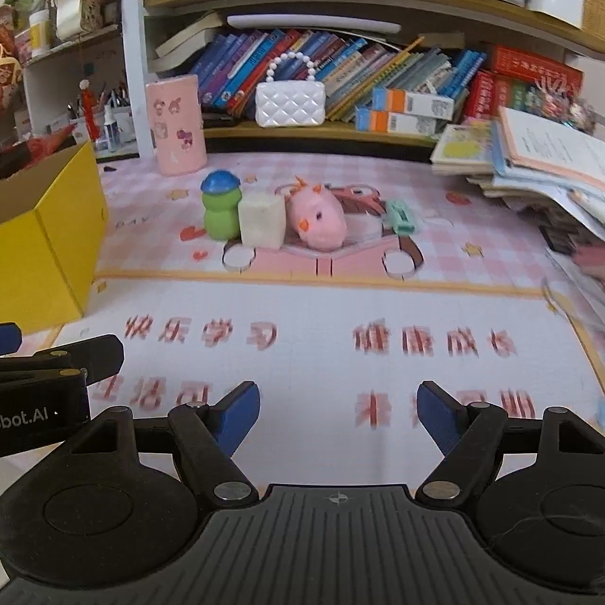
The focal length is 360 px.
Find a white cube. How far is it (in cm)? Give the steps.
Position in the image: (262, 221)
Opposite edges: (262, 191), (262, 247)
Size in the image = 247 − 191 = 56 px
Physical size ≈ 5.7 cm
Depth = focal length × physical size / size in the image = 360 × 5.7 / 56 = 36.6 cm
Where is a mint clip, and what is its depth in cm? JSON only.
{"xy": [400, 216], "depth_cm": 39.6}
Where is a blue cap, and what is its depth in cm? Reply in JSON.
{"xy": [220, 181], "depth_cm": 33.0}
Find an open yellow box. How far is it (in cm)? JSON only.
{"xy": [35, 244], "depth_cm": 21.1}
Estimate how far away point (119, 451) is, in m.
0.061
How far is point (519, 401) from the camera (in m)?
0.235
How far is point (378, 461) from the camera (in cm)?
20.4
